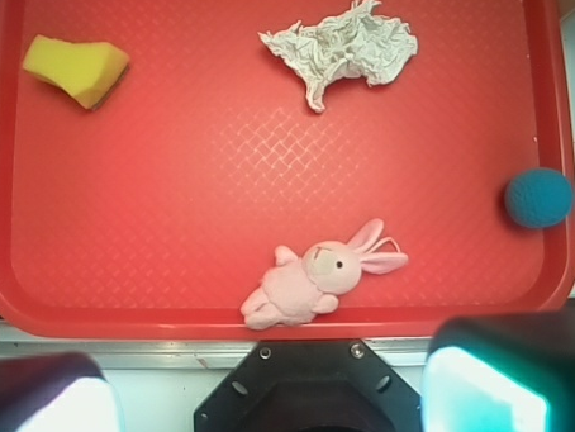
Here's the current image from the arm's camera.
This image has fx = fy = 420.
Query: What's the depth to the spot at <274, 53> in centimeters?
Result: 28.4
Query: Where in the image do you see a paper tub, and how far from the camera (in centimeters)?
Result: not in view
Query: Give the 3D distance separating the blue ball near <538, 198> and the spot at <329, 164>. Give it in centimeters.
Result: 13.8
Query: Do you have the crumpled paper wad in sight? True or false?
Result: true
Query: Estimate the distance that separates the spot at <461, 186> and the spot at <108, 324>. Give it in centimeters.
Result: 25.6
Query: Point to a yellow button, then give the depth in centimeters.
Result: not found
